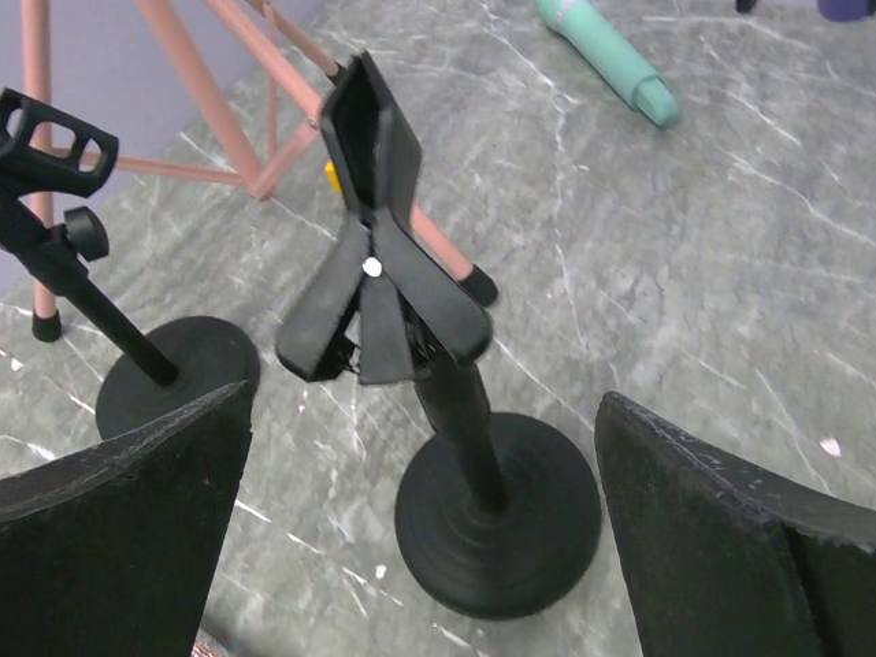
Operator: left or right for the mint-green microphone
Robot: From what I can see, right.
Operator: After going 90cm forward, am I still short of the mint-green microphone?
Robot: no
